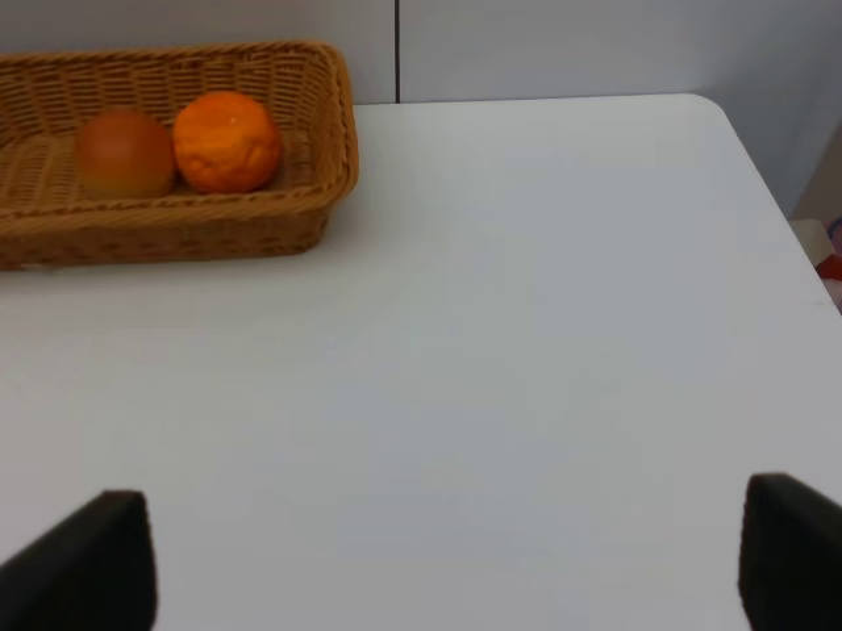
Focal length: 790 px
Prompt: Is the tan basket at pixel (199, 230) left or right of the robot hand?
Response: left

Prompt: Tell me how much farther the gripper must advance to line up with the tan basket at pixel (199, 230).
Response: about 38.1 centimetres

